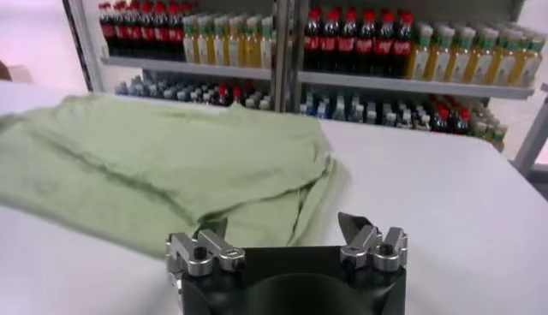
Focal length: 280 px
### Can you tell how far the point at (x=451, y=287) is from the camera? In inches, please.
Roughly 9.5 in.

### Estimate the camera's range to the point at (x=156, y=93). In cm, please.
Around 142.6 cm.

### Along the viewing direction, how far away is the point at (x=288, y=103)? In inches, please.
About 48.7 in from the camera.

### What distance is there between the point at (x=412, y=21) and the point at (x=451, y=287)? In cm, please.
I'd say 109.8 cm.

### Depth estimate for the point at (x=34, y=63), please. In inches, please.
The depth is 90.1 in.

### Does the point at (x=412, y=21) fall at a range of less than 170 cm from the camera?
Yes.

